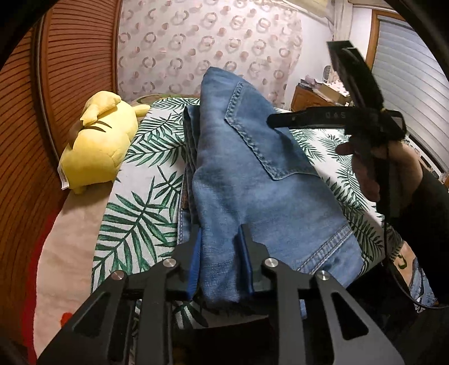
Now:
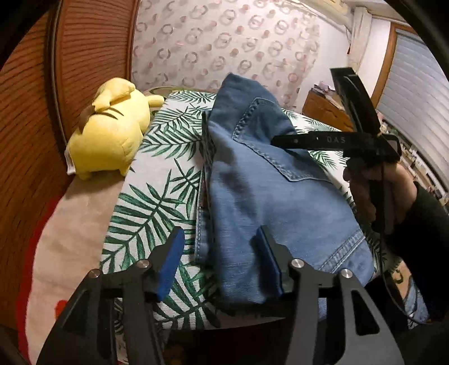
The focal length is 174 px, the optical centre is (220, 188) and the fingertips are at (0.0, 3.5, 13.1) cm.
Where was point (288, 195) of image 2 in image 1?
[271, 193]
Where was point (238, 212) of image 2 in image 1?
[221, 210]
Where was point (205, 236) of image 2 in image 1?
[187, 236]
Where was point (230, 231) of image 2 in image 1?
[212, 230]
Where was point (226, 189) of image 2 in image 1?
[209, 186]
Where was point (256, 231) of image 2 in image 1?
[237, 230]
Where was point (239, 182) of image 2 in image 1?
[222, 179]
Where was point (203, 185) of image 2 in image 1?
[184, 187]
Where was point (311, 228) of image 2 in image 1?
[294, 226]
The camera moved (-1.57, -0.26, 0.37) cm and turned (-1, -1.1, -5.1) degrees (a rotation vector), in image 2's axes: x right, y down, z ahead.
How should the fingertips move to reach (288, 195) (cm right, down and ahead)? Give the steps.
Match in image 1: (271, 193)
Lens distortion: too large to triangulate
Depth by eye ≈ 14.4 cm
Right of the camera ≈ 6.0 cm
Down from the camera ≈ 0.6 cm
From the fingertips = (right, down, depth) - fingertips = (6.0, 0.6, 14.4) - (0.0, 3.5, 13.1) = (6.0, -2.9, 1.3) cm
Between the fingers? no
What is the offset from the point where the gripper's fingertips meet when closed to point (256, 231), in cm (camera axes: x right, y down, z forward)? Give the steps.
Match in image 1: (237, 230)
Lens distortion: too large to triangulate
Depth by eye ≈ 11.6 cm
Right of the camera ≈ 2.5 cm
Down from the camera ≈ 3.0 cm
From the fingertips = (right, down, depth) - fingertips = (2.5, 3.0, 11.6) - (0.0, 3.5, 13.1) = (2.5, -0.5, -1.5) cm
Between the fingers? maybe
